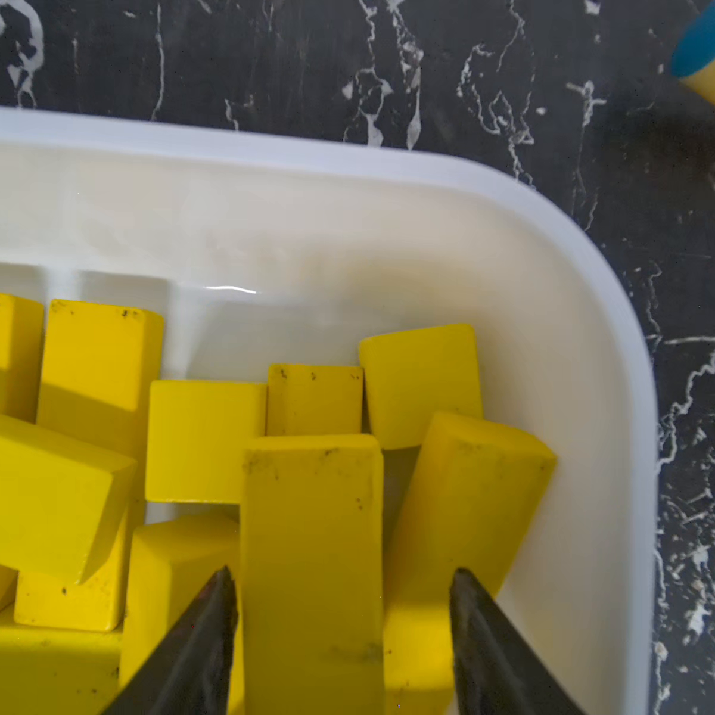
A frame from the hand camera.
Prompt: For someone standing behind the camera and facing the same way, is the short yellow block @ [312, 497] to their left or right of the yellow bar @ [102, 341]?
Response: right

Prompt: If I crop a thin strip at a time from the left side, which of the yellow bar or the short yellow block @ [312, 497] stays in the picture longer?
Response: the short yellow block

